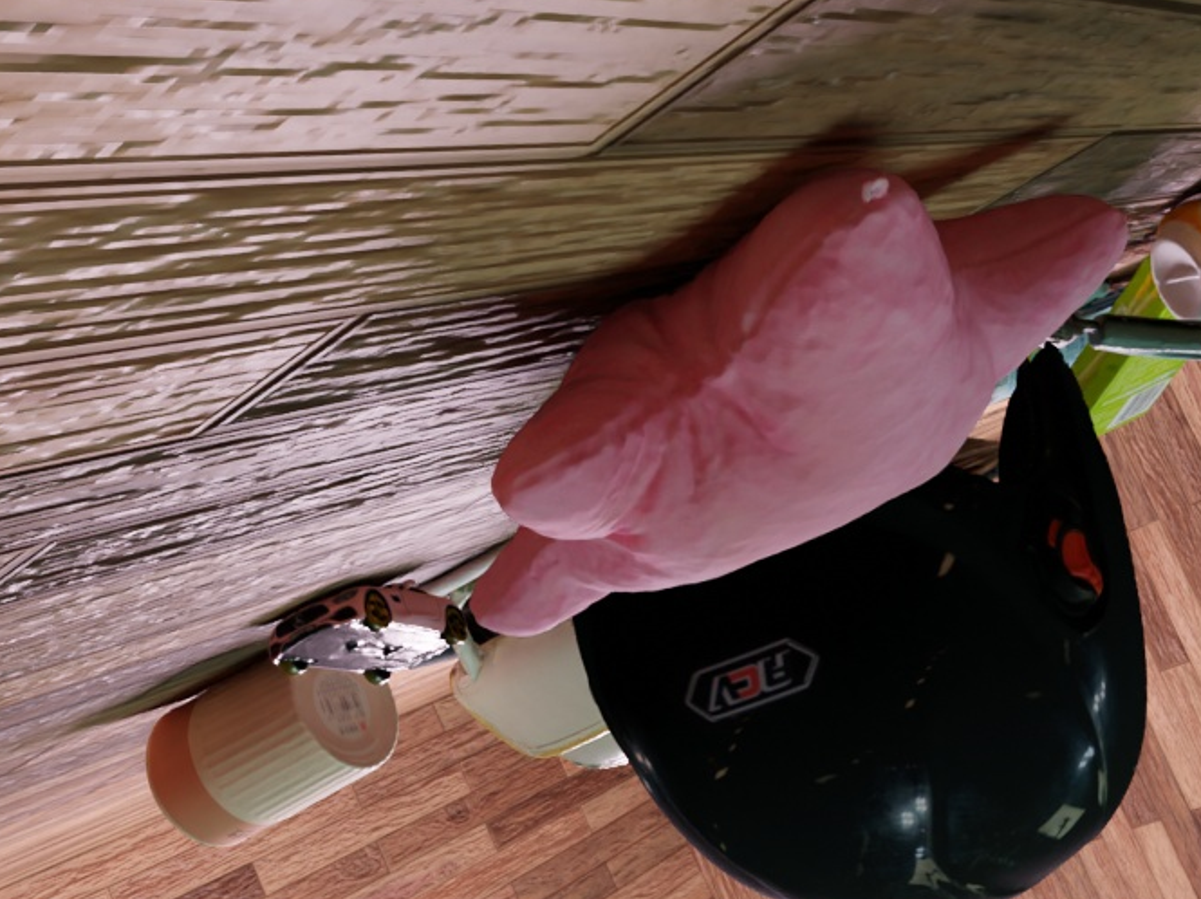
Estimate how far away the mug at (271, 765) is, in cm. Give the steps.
Opposite edges: (161, 812), (389, 687)
Physical span: about 14.1 cm
Span in the image = sqrt((389 - 161)^2 + (812 - 687)^2) = 260 px
Focal length: about 1660 px
Depth = focal length * physical span / span in the image = 1660 * 14.1 / 260 = 90.0 cm
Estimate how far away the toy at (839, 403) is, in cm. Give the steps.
Opposite edges: (475, 619), (1105, 200)
Physical span: about 19.2 cm
Span in the image = sqrt((1105 - 475)^2 + (619 - 200)^2) = 757 px
Depth = focal length * physical span / span in the image = 1660 * 19.2 / 757 = 42.1 cm
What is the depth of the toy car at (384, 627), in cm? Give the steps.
Opposite edges: (273, 662), (457, 602)
Physical span: about 9.1 cm
Span in the image = sqrt((457 - 273)^2 + (662 - 602)^2) = 194 px
Depth = focal length * physical span / span in the image = 1660 * 9.1 / 194 = 77.9 cm
